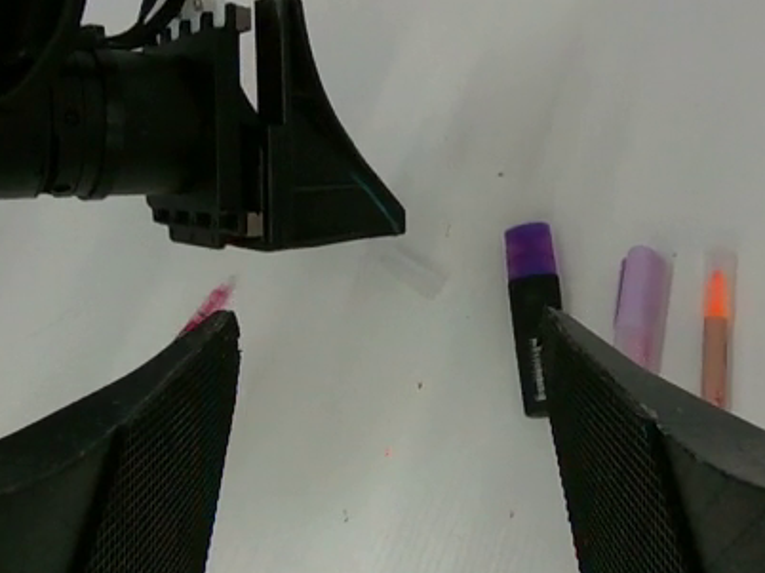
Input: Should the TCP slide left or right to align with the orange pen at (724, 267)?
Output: right
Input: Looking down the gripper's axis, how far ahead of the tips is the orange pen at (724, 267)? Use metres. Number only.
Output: 0.149
